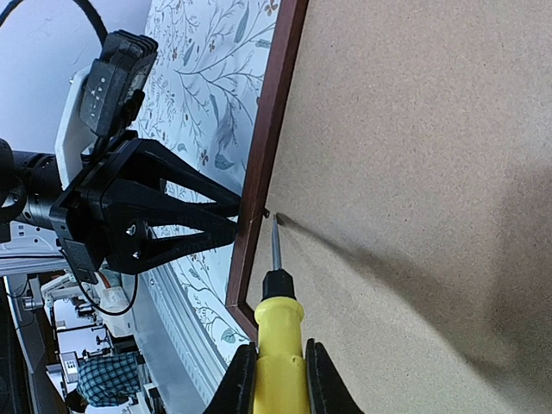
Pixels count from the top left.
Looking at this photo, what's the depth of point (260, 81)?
About 18.4 cm.

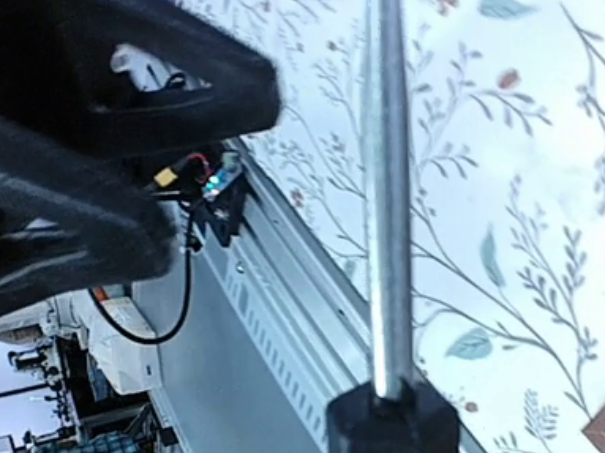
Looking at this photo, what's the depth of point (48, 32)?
About 11.0 cm.

